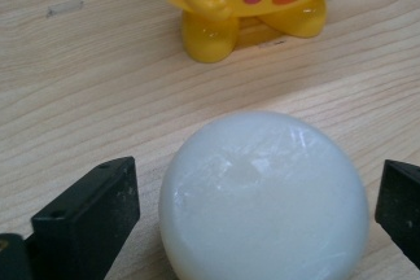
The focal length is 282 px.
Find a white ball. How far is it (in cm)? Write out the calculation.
Pixel: (264, 210)
Edge pixels: (158, 211), (367, 211)
Span in the image = 367 - 158 = 209 px
Real span ≈ 6.3 cm
Depth = focal length × real span / span in the image = 282 × 6.3 / 209 = 8.5 cm
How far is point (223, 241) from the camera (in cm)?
7.6
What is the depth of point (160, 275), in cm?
10.5
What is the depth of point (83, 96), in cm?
14.0
